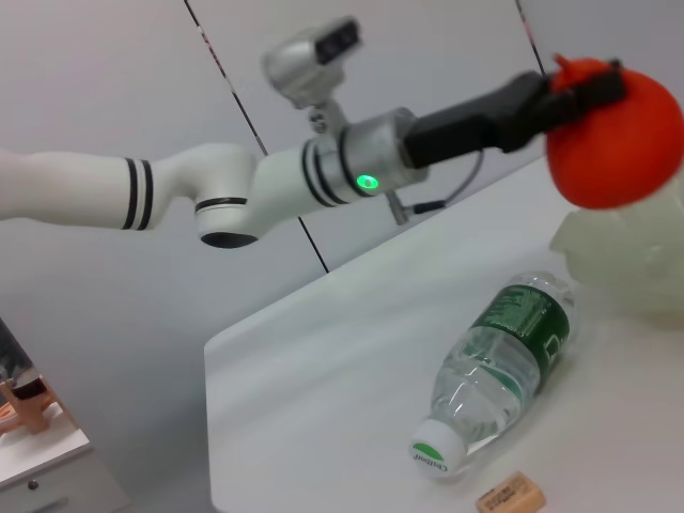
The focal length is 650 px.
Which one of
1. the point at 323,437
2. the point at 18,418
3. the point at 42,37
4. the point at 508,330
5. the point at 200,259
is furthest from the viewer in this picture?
the point at 18,418

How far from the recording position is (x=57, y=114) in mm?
800

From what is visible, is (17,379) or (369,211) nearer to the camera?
(369,211)

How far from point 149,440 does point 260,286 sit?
26.9cm

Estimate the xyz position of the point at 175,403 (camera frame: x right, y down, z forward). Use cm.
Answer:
(-24.5, 20.6, 91.8)

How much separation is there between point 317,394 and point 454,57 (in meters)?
0.535

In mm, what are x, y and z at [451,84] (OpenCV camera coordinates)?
(143, -242, 910)

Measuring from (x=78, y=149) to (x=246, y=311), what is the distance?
0.303m

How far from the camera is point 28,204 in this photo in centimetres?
53.4

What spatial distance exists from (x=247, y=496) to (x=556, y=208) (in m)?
0.471

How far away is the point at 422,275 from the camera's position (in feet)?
2.463

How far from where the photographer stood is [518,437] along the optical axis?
0.418m

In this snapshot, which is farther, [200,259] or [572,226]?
[200,259]

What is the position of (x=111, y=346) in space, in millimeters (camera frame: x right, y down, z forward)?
(-321, 120, 880)

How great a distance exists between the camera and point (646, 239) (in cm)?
54.4

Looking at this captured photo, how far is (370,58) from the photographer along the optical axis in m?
0.875

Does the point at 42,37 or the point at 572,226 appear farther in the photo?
the point at 42,37

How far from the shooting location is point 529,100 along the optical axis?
418mm

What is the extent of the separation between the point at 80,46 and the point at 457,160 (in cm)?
51.8

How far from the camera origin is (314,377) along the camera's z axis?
63.3 centimetres

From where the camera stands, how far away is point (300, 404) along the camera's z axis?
23.49 inches

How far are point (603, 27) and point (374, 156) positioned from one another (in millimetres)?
438

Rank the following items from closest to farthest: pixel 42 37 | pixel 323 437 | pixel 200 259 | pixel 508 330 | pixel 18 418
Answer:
pixel 508 330
pixel 323 437
pixel 42 37
pixel 200 259
pixel 18 418
